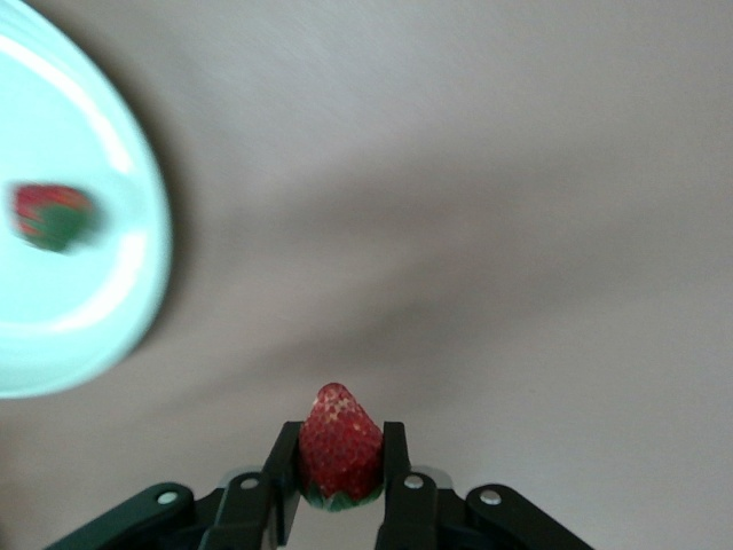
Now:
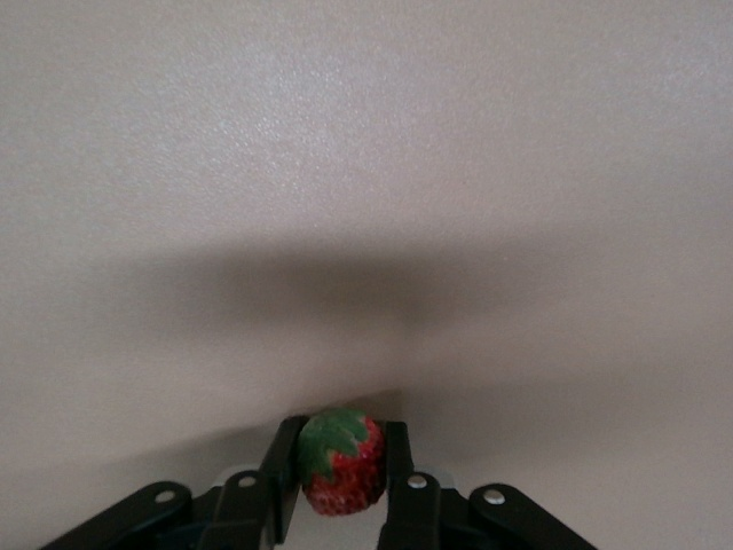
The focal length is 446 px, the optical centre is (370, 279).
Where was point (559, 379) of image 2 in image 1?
[677, 108]
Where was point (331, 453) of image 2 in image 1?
moved
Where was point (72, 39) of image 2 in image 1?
out of view
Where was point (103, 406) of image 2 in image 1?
[354, 183]
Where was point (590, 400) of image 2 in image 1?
[704, 120]
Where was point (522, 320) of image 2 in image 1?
[644, 63]
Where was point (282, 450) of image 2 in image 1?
on the gripper
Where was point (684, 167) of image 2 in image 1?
out of view
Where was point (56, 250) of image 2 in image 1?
[310, 76]
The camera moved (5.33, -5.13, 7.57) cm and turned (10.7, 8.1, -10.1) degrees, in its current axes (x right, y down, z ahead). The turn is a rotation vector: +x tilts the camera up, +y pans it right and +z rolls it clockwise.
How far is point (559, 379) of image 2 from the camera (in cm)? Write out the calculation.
Same point in image 1: (677, 108)
Lens distortion: small
Corrected for the turn = (677, 108) rotated by (-10.7, -8.1, 10.1) degrees = (597, 251)
Shift in y = 251 - 379 = -128 px
Pixels from centre = 251 - 279 = -28 px
Depth = (focal length * move down - pixels from centre * move ahead) / shift = (446 * (-5.13) - (-28) * 7.57) / (-128) = (-2287.98 - (-211.96)) / (-128) = -2076.02 / (-128) = 16.2 cm
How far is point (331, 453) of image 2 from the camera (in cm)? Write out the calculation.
Same point in image 1: it moved, so can't triangulate
Depth: about 13.1 cm
